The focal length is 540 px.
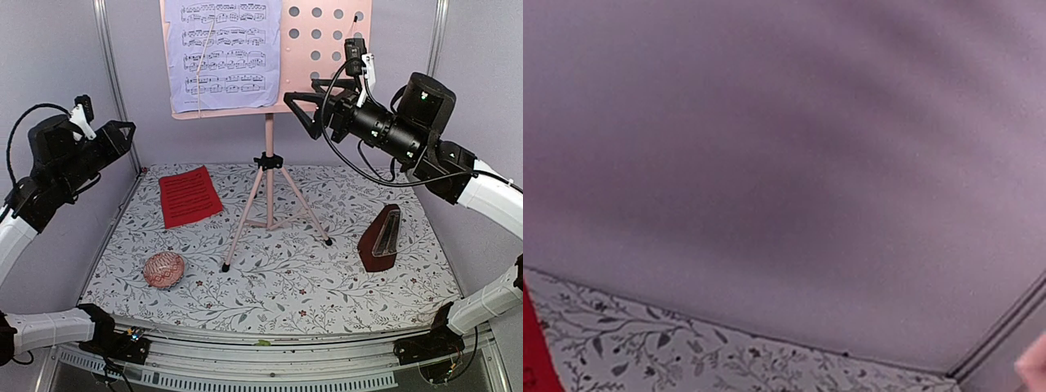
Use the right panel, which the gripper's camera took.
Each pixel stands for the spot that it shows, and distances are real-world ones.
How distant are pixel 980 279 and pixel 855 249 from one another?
0.29 metres

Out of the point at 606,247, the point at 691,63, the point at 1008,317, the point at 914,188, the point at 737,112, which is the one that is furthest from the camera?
the point at 1008,317

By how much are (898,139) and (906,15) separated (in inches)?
6.43

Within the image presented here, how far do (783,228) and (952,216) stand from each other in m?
0.27

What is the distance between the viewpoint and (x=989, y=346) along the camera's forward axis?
1.03m

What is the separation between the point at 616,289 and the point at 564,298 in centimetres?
7.9

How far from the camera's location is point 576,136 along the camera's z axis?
0.56 meters

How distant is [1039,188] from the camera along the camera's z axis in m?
0.82

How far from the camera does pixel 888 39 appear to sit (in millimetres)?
599

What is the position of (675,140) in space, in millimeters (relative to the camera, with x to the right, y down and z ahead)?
(-122, -62, 600)

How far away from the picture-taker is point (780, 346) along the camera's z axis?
0.82 metres

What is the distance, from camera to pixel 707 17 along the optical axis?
20.78 inches

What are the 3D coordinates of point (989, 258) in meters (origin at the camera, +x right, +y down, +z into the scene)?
(0.352, 0.106, 0.886)

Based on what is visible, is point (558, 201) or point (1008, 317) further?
point (1008, 317)

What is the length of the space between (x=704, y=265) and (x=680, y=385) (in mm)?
163

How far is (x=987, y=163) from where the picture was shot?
755 mm

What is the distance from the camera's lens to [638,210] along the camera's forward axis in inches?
25.24

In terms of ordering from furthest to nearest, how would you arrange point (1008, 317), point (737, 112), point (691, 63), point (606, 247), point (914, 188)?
1. point (1008, 317)
2. point (914, 188)
3. point (606, 247)
4. point (737, 112)
5. point (691, 63)

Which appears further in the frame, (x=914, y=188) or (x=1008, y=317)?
(x=1008, y=317)

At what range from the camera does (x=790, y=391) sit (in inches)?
29.48

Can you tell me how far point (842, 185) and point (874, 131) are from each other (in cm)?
8.3

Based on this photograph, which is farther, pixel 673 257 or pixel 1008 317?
pixel 1008 317

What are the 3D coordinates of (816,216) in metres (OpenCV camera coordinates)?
(0.043, 0.026, 0.719)
